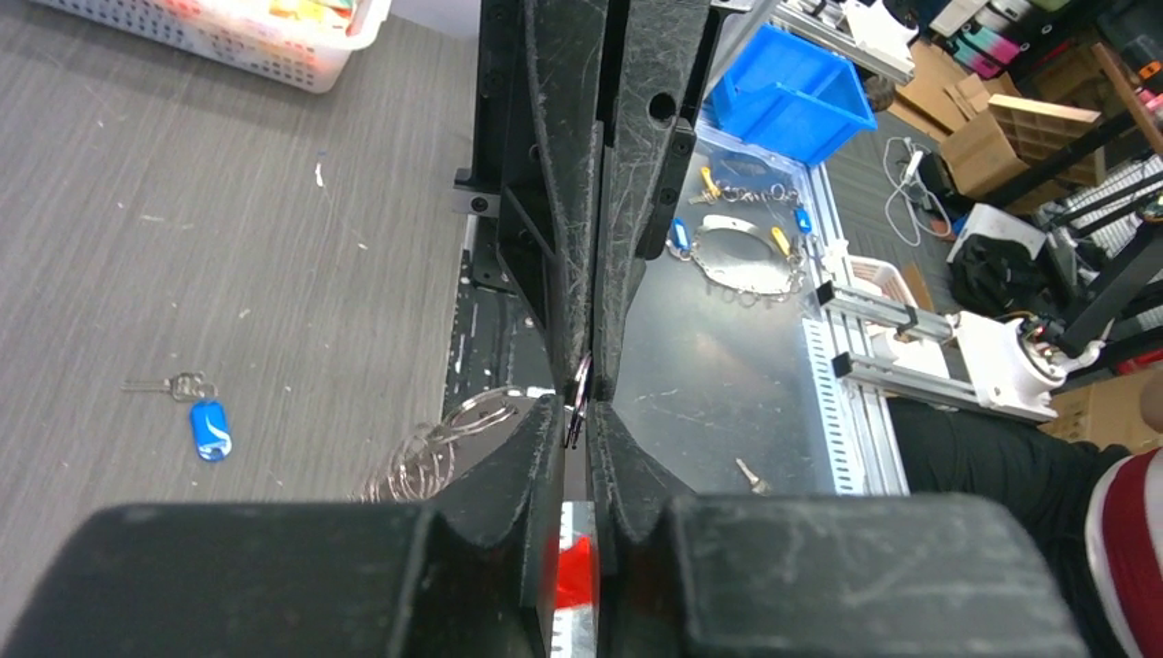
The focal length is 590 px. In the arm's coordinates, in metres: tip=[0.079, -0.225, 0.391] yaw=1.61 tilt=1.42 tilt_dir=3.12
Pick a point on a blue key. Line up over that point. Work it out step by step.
Blue key: pixel (209, 428)
Spot straight below the gripper: (381, 587)
Offset right in the picture ≈ -0.145 m
Offset up in the picture ≈ 0.102 m
Picture right, in the arm's axes = (cos(yaw), sin(yaw)) = (cos(1.61), sin(1.61)) = (-0.039, 0.999)
Picture up, in the arm's axes = (-sin(yaw), cos(yaw)) = (-0.999, -0.039)
Move = offset right × picture right + offset up × picture up = -0.145 × (-0.039, 0.999) + 0.102 × (-0.999, -0.039) = (-0.096, -0.149) m
Goal = tip + move = (0.079, -0.225) + (-0.096, -0.149) = (-0.017, -0.374) m
Distance to move = √((-0.096)² + (-0.149)²) = 0.177 m
Lined up before the move (within 0.02 m)? 0.177 ≥ 0.02, so no
